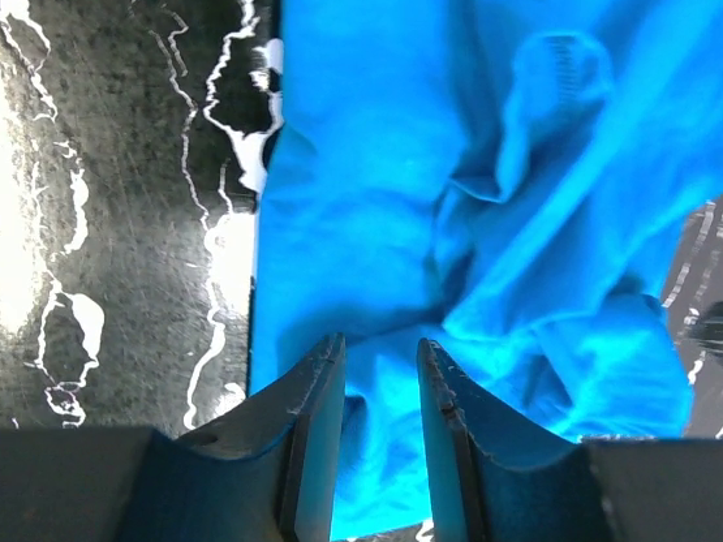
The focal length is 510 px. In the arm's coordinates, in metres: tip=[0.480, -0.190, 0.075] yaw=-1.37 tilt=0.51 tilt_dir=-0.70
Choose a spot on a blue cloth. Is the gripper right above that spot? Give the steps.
Blue cloth: pixel (504, 140)
Going straight down, the gripper lands at: (328, 267)
Error right in the picture ≈ 0.052 m
Error up in the picture ≈ 0.050 m
Picture right, in the arm's axes = (cos(yaw), sin(yaw)) = (cos(-1.37), sin(-1.37)) = (0.199, -0.980)
Picture up, in the arm's axes = (-sin(yaw), cos(yaw)) = (0.980, 0.199)
Move = error right * picture right + error up * picture up = 0.052 * (0.199, -0.980) + 0.050 * (0.980, 0.199) = (0.059, -0.041) m
New position = tip + move = (0.480, -0.190) + (0.059, -0.041) = (0.539, -0.231) m
Length of the move = sqrt(0.059^2 + (-0.041)^2) = 0.072 m
Lined up (within 0.02 m)? 0.072 >= 0.02, so no
